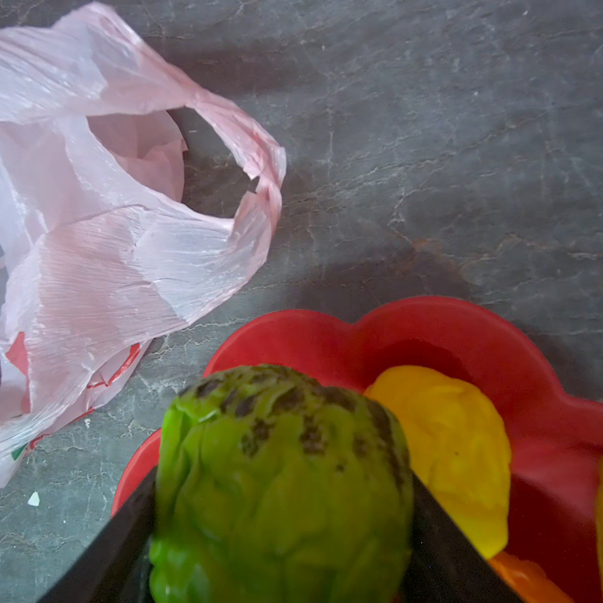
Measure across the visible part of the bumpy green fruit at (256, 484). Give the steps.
True size ~ 5.9 cm
Endpoints: (157, 484), (411, 484)
Size in the image = 411 - 157 = 254 px
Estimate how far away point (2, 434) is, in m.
0.151
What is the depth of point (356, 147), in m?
0.228
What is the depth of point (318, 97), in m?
0.242
